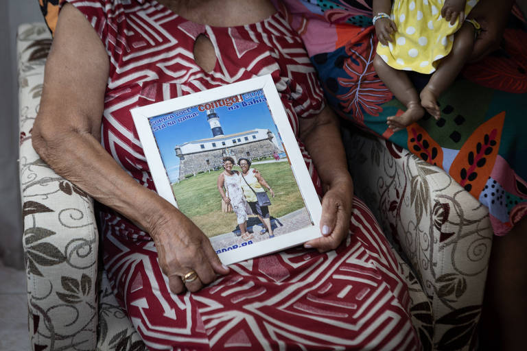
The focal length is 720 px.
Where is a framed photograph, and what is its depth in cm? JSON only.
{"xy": [232, 168], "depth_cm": 101.3}
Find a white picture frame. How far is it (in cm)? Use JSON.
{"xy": [208, 98], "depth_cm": 102.9}
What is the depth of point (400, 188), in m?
1.126
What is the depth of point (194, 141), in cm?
101.5
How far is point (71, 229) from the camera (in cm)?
91.7
